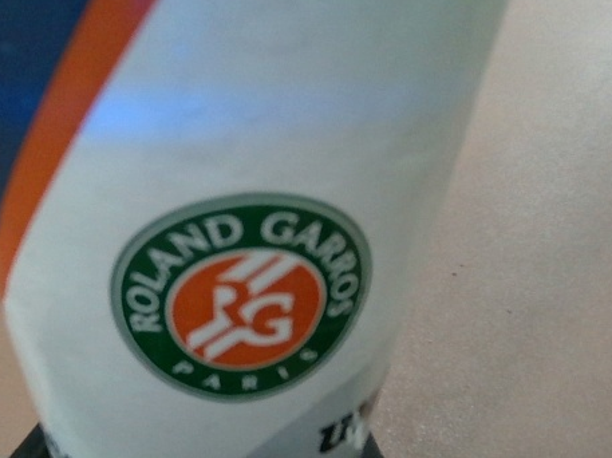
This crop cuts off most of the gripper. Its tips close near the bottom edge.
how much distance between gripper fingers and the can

The can is 0.137 m away.

